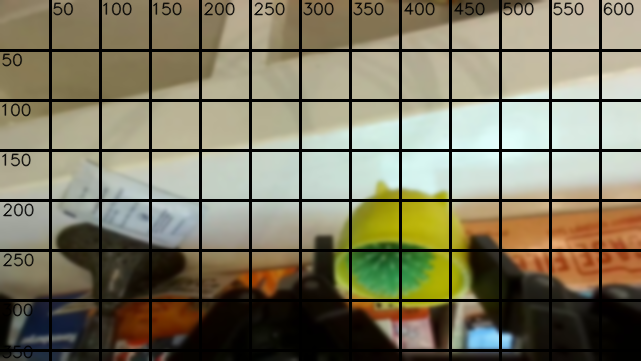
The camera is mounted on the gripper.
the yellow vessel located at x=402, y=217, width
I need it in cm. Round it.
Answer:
5 cm
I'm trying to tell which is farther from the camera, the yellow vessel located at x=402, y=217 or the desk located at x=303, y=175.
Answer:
the desk
